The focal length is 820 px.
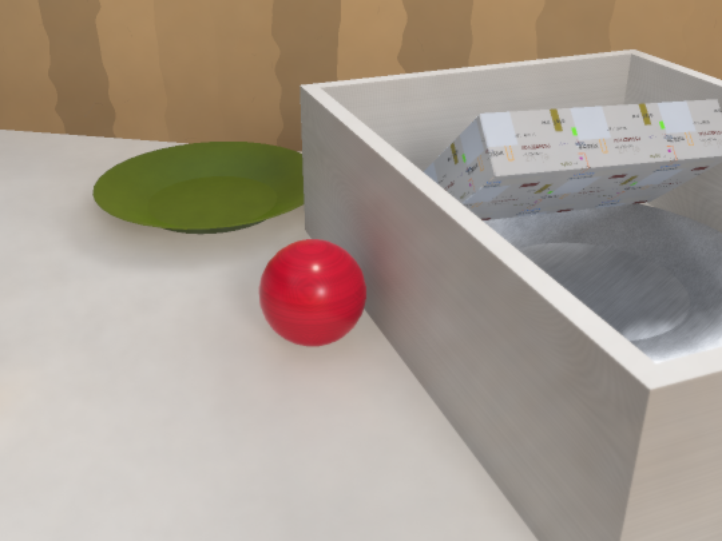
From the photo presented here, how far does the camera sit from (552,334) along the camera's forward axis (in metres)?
0.335

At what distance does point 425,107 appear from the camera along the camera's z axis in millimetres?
643

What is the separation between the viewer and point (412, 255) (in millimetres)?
462

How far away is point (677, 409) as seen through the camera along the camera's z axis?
29.2 centimetres

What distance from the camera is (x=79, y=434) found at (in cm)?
44.6

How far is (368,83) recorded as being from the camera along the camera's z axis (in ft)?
2.021

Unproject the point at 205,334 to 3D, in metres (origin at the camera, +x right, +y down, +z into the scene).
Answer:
(-0.101, 0.041, 0.532)

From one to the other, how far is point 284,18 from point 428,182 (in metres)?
0.504

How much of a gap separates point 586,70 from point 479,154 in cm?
21.9

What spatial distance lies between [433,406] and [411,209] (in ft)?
0.369

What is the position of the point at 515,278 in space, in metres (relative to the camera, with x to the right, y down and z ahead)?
(0.067, 0.003, 0.356)

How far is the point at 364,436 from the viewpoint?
1.457ft

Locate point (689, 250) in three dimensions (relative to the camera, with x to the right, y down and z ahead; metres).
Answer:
(0.239, -0.015, 0.601)

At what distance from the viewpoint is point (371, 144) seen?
0.496 m

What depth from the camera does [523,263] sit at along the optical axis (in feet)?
1.188

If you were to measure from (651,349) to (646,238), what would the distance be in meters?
0.156

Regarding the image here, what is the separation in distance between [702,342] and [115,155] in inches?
22.71

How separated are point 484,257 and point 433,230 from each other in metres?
0.054
